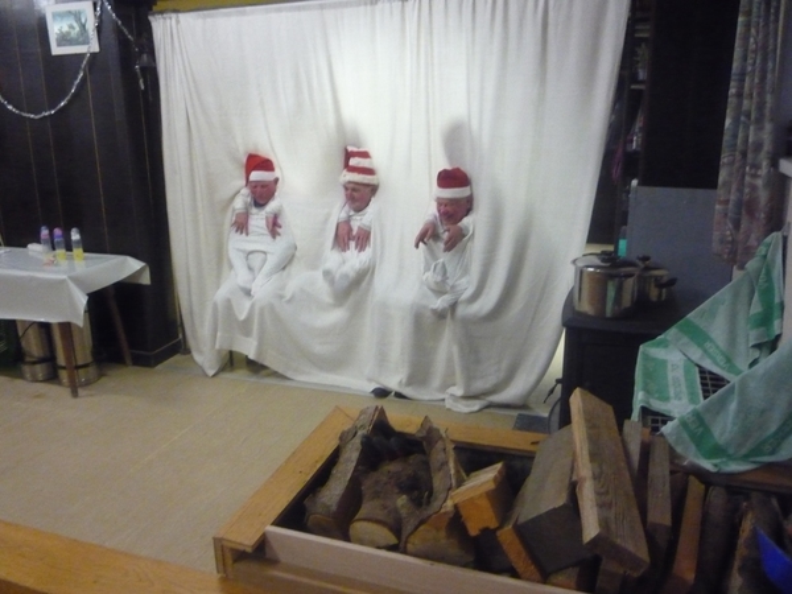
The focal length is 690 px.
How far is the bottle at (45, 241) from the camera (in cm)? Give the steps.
Edge pixels: (42, 225), (48, 254)
Physical span ~ 18.6 cm
Span in the image = sqrt((48 - 42)**2 + (254 - 225)**2) = 30 px
Distance from the camera = focal length * physical span / span in the image = 690 * 18.6 / 30 = 427.8 cm
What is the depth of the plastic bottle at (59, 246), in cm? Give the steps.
Edge pixels: (57, 227), (61, 262)
Physical span ~ 21.8 cm
Span in the image = sqrt((61 - 57)**2 + (262 - 227)**2) = 35 px
Distance from the camera = focal length * physical span / span in the image = 690 * 21.8 / 35 = 429.8 cm
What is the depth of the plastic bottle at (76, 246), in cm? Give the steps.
Edge pixels: (73, 227), (79, 261)
Physical span ~ 21.1 cm
Span in the image = sqrt((79 - 73)**2 + (261 - 227)**2) = 35 px
Distance from the camera = focal length * physical span / span in the image = 690 * 21.1 / 35 = 416.0 cm
